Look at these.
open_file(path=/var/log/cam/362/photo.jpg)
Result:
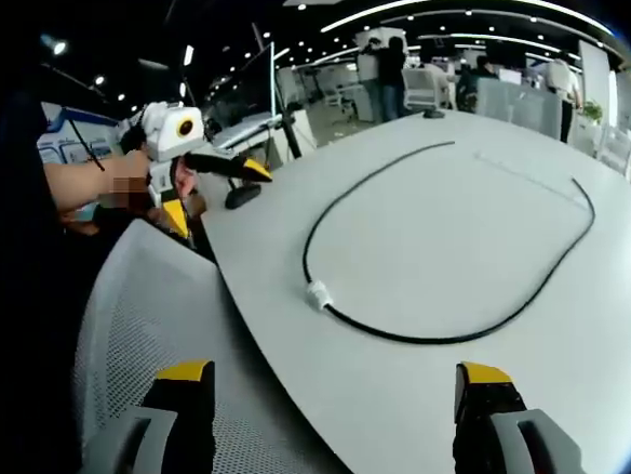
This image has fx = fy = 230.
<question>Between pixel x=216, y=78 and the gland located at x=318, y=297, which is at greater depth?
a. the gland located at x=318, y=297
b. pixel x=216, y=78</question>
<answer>b. pixel x=216, y=78</answer>
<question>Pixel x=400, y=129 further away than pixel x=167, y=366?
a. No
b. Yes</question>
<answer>b. Yes</answer>
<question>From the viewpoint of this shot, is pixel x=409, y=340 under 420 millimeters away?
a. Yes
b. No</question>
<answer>a. Yes</answer>
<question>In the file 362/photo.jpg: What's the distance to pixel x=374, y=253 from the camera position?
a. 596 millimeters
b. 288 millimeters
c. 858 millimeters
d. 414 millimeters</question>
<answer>b. 288 millimeters</answer>
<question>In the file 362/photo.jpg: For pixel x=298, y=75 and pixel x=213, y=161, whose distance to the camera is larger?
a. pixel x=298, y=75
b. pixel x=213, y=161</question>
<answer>a. pixel x=298, y=75</answer>
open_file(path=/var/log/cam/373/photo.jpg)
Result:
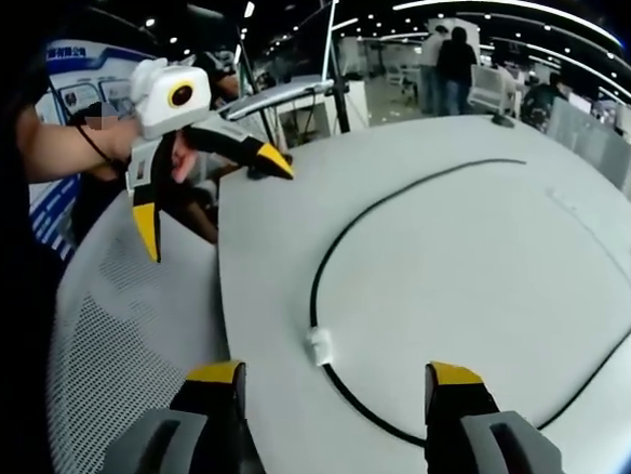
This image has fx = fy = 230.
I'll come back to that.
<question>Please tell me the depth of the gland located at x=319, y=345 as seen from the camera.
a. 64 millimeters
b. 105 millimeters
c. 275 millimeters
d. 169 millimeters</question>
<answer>d. 169 millimeters</answer>
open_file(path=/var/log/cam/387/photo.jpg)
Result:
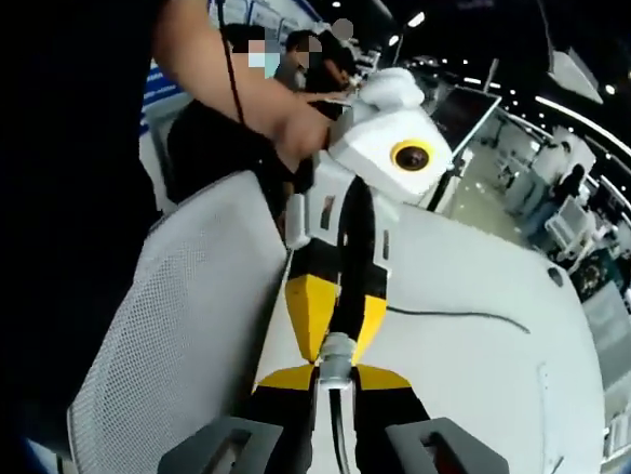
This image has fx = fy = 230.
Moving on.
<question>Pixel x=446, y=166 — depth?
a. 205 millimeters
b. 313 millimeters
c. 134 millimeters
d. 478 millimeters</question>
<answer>c. 134 millimeters</answer>
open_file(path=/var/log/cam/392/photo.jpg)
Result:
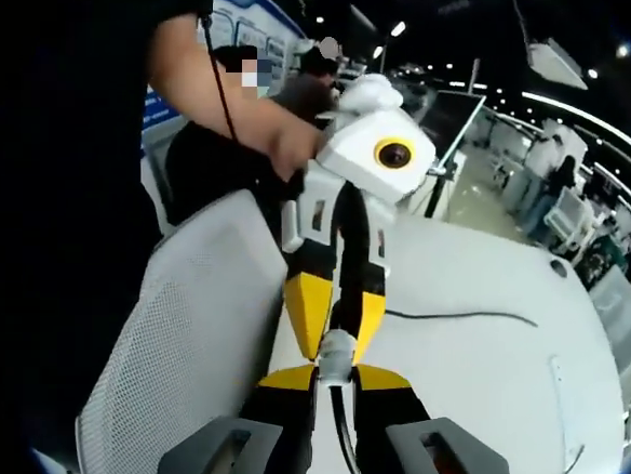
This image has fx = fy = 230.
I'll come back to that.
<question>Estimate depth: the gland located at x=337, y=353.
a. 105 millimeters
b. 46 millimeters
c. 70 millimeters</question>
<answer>a. 105 millimeters</answer>
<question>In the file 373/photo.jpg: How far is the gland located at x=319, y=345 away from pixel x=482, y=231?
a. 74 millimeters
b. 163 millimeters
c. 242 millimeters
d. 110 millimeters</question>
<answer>c. 242 millimeters</answer>
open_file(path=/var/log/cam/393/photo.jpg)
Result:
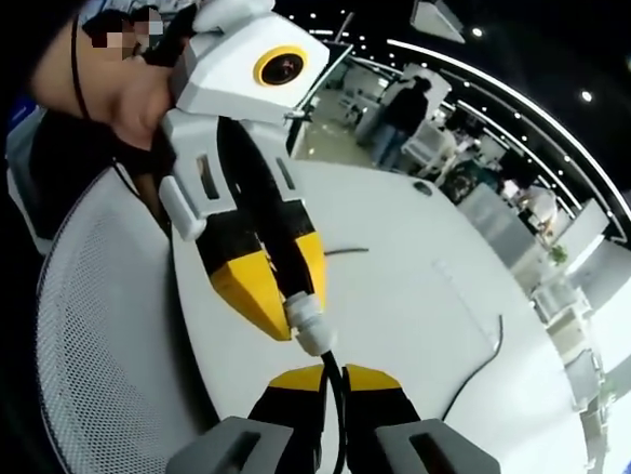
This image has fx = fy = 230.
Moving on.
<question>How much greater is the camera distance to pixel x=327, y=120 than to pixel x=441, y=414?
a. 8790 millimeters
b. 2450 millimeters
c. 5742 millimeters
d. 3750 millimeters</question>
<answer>d. 3750 millimeters</answer>
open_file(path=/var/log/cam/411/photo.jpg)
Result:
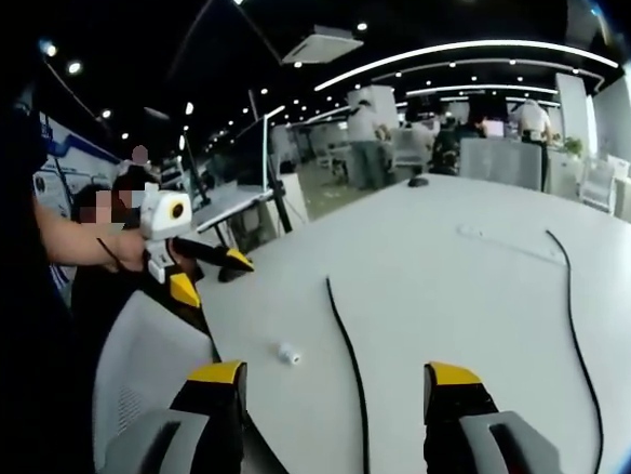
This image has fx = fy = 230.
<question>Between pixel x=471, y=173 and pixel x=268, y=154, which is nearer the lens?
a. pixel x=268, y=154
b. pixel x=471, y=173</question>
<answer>a. pixel x=268, y=154</answer>
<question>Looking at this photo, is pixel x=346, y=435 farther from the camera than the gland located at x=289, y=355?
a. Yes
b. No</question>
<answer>b. No</answer>
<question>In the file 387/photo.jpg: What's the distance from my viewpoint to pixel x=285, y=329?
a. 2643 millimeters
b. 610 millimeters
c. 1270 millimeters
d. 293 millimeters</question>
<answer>d. 293 millimeters</answer>
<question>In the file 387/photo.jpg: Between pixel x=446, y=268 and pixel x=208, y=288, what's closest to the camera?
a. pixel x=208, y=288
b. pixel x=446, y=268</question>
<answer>a. pixel x=208, y=288</answer>
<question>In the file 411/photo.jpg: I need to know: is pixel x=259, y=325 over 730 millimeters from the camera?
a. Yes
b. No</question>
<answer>b. No</answer>
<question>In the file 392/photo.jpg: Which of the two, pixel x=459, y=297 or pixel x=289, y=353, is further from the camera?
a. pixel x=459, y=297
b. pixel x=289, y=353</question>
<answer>a. pixel x=459, y=297</answer>
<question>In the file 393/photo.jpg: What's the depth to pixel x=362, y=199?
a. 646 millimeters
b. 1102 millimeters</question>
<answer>a. 646 millimeters</answer>
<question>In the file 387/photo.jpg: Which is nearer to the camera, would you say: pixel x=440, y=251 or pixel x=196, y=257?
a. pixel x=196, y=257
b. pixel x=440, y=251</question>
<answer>a. pixel x=196, y=257</answer>
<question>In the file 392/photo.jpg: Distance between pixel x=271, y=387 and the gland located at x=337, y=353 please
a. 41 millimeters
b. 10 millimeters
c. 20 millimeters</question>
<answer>a. 41 millimeters</answer>
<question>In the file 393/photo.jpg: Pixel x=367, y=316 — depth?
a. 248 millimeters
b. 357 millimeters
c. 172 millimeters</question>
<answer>b. 357 millimeters</answer>
